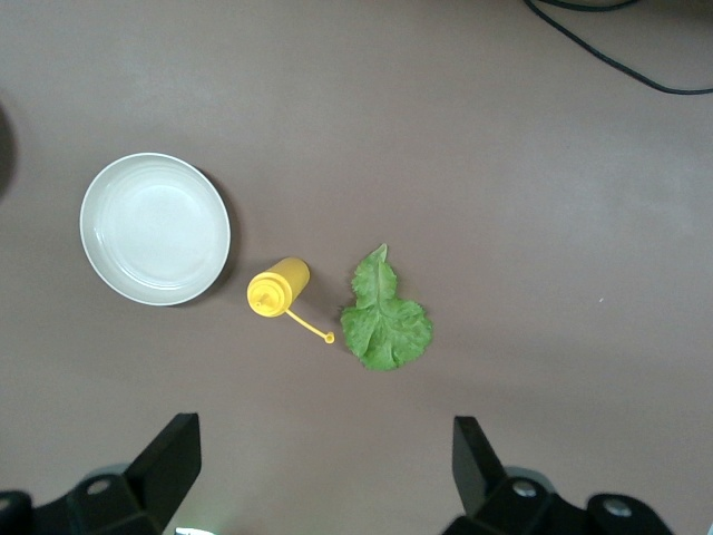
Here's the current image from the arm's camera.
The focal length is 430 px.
**Question:** In Hebrew reading order, which of the green lettuce leaf or the yellow squeeze bottle @ (273, 290) would be read last?
**Answer:** The yellow squeeze bottle.

**Question:** To measure how far the green lettuce leaf is from the gripper, holding the tape's zero end at the gripper, which way would the tape run as seen from the camera, right or left?
**Answer:** Right.

**Question:** To close the horizontal gap between the yellow squeeze bottle @ (273, 290) and the gripper by moving only the yellow squeeze bottle @ (273, 290), should it be shifted right or left?
**Answer:** Right.

